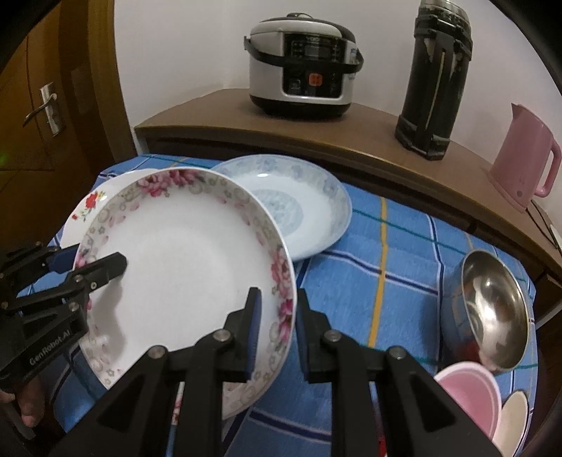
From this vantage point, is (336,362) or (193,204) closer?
(336,362)

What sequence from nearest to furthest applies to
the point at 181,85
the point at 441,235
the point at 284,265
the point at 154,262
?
the point at 284,265 < the point at 154,262 < the point at 441,235 < the point at 181,85

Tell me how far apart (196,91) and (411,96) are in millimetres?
574

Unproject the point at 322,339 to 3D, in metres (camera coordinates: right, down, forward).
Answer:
(0.018, 0.038, 0.075)

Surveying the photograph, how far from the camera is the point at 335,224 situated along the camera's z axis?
215 mm

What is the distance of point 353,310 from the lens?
0.560 feet

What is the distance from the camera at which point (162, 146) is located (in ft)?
1.298

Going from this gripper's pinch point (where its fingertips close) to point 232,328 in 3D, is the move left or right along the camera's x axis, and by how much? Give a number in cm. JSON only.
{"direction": "left", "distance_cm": 1.9}

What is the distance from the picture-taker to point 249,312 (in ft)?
0.310

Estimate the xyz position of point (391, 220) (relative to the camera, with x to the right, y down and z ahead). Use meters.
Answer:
(0.148, -0.025, 0.244)

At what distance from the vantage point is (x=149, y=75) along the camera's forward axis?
1.082ft

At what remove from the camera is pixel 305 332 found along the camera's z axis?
8.3 cm

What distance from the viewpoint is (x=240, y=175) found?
0.271 m

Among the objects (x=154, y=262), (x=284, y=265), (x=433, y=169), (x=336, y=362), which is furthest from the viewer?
(x=433, y=169)

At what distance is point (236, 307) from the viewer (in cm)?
13.4

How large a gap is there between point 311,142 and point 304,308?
0.852 ft

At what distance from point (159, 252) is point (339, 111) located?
0.383 meters

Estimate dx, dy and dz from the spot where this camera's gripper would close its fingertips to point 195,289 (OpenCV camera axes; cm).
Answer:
(-5.6, -0.3, 1.0)

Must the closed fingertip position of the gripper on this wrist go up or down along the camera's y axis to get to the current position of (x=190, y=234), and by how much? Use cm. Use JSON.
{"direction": "up", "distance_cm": 4.1}

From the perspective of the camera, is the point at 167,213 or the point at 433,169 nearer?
the point at 167,213

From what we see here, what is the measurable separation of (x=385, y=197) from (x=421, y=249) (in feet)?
0.380

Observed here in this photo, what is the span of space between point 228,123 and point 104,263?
31.0 centimetres

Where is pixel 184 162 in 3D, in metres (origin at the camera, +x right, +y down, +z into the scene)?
(-0.145, -0.126, 0.311)

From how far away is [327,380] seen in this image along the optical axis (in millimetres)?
65

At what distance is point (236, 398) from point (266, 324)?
5.0 centimetres

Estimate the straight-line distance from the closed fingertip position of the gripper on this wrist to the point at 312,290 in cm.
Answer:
6.2

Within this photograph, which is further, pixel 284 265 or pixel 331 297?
pixel 331 297
